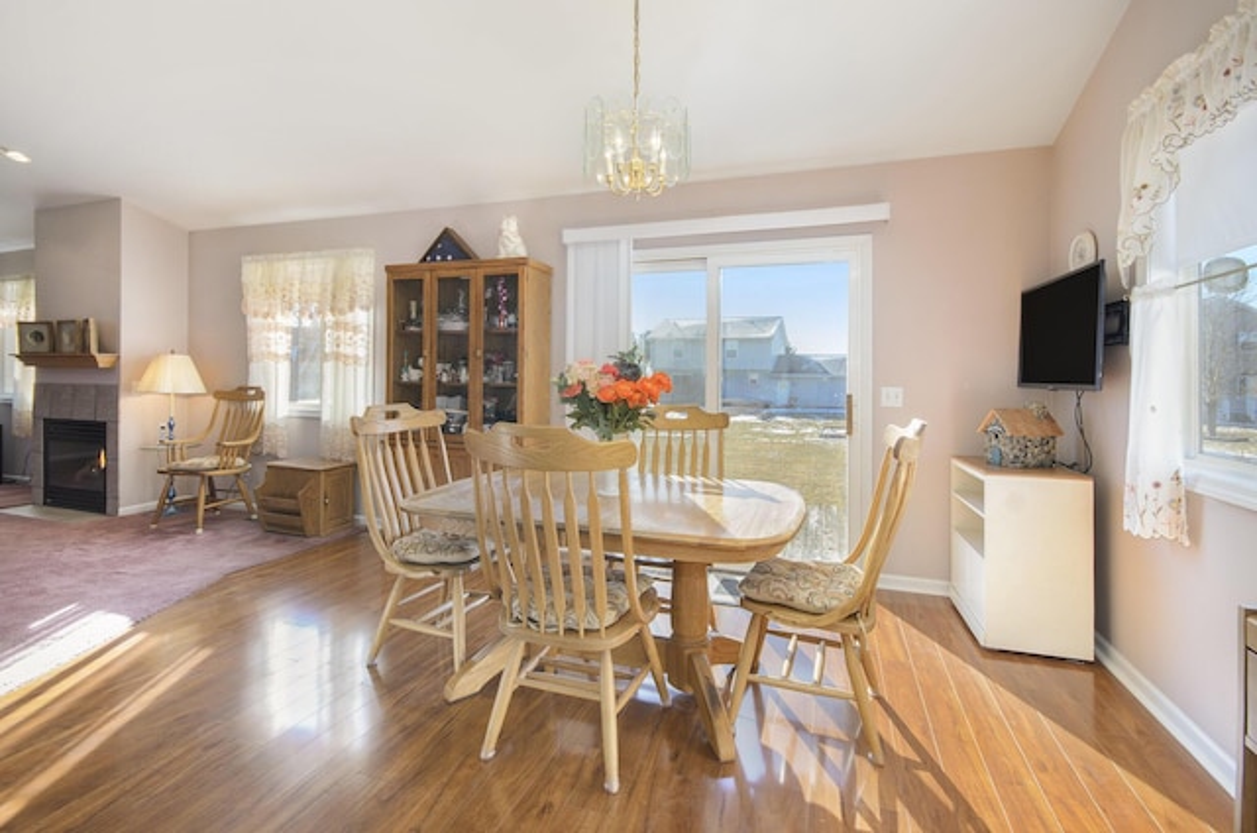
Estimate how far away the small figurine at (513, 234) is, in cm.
390.4
